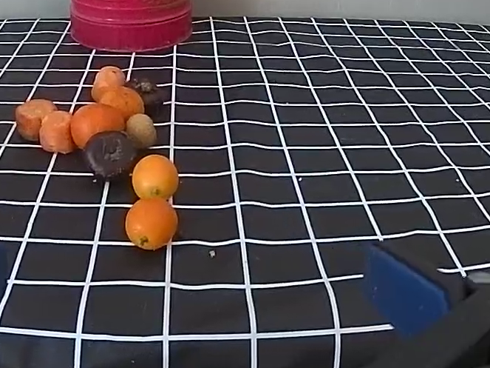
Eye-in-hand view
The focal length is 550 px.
Question: How much distance separates the camera from the dark wrinkled fruit seen at <109, 154>, in mm?
Answer: 385 millimeters

Question: Does a 70 millimeters opening suffice to grasp the small orange seen at <149, 221> across its width?
Answer: Yes

Question: Is the dark wrinkled fruit seen at <109, 154>'s width bigger than 60 millimeters?
Answer: No

Question: Between the dark wrinkled fruit seen at <109, 154> and the small orange seen at <149, 221>, what's the distance, in mm?
Answer: 81 millimeters

